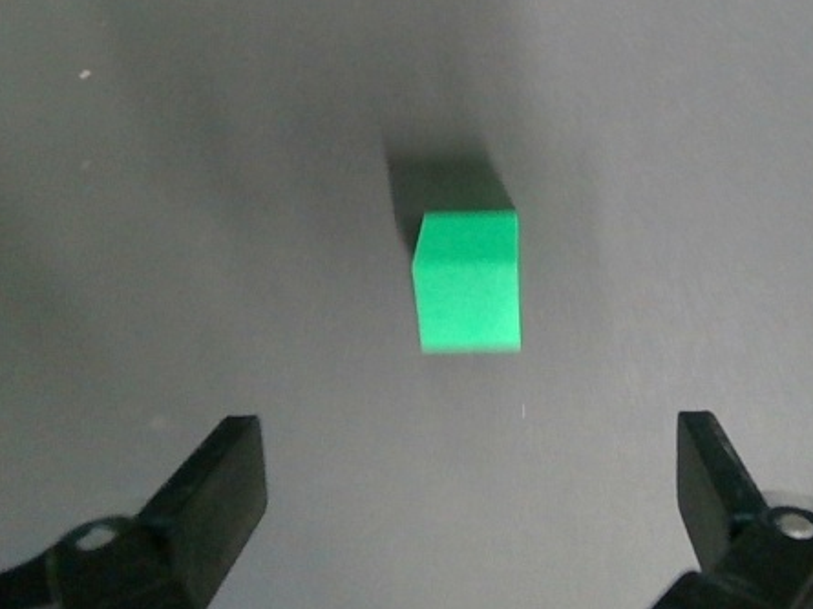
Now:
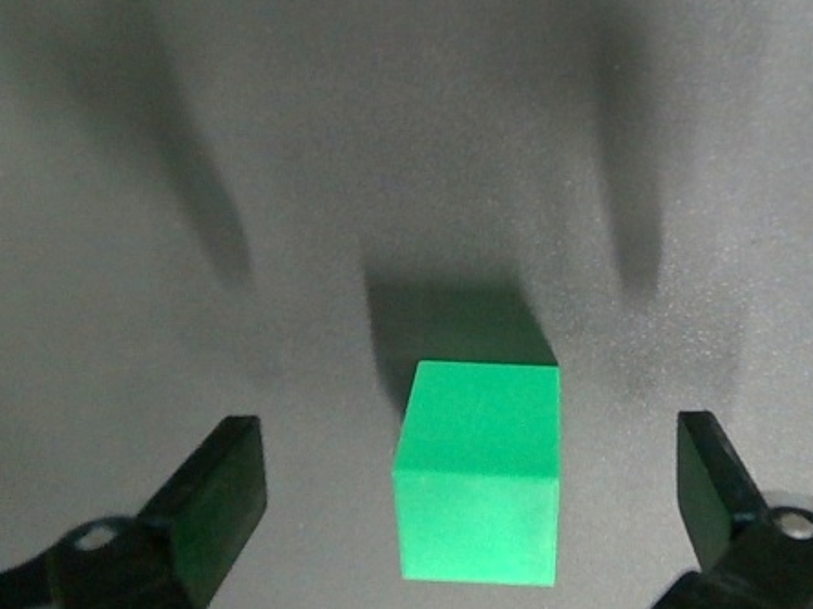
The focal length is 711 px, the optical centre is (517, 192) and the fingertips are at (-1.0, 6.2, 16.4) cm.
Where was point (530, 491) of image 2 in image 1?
[500, 275]
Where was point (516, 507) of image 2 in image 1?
[491, 287]
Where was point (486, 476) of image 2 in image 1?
[471, 267]
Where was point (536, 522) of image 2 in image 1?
[505, 297]
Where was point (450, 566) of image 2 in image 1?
[454, 332]
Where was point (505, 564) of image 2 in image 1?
[488, 330]
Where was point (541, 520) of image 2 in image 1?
[508, 296]
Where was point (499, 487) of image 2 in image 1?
[480, 274]
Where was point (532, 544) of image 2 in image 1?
[504, 314]
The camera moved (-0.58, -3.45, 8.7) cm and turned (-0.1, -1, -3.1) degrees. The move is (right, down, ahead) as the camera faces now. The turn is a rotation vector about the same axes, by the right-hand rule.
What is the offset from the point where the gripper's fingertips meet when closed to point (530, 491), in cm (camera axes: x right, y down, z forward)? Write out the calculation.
Match in image 1: (500, 275)
Lens distortion: small
With the camera's turn undone = (500, 275) rotated by (0.1, 1, 3.1) degrees = (508, 273)
Disparity in y = 273 - 491 = -218 px
Pixels from centre = 273 - 192 = 81 px
Depth = (focal length × move down - pixels from centre × move ahead) / disparity = (711 × (-3.45) - 81 × 8.7) / (-218) = (-2452.95 - 704.7) / (-218) = -3157.65 / (-218) = 14.5 cm
Right of the camera = (x - centre x) × depth / focal length = (530 - 517) × 14.5 / 711 = 0.3 cm
Down from the camera = (y - centre y) × depth / focal length = (491 - 192) × 14.5 / 711 = 6.1 cm
From the fingertips = (right, down, depth) - fingertips = (0.3, 6.1, 14.5) - (-1.0, 6.2, 16.4) = (1.3, -0.1, -1.9) cm
Would the fingertips close on that exact spot? yes
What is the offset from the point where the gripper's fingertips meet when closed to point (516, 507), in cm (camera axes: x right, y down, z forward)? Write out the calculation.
Match in image 1: (491, 287)
Lens distortion: small
With the camera's turn undone = (491, 287) rotated by (0.1, 1, 3.1) degrees = (498, 284)
Disparity in y = 284 - 507 = -223 px
Pixels from centre = 284 - 192 = 92 px
Depth = (focal length × move down - pixels from centre × move ahead) / disparity = (711 × (-3.45) - 92 × 8.7) / (-223) = (-2452.95 - 800.4) / (-223) = -3253.35 / (-223) = 14.6 cm
Right of the camera = (x - centre x) × depth / focal length = (516 - 517) × 14.6 / 711 = 0.0 cm
Down from the camera = (y - centre y) × depth / focal length = (507 - 192) × 14.6 / 711 = 6.5 cm
From the fingertips = (right, down, depth) - fingertips = (0.0, 6.5, 14.6) - (-1.0, 6.2, 16.4) = (1.0, 0.3, -1.8) cm
Would the fingertips close on that exact spot? yes
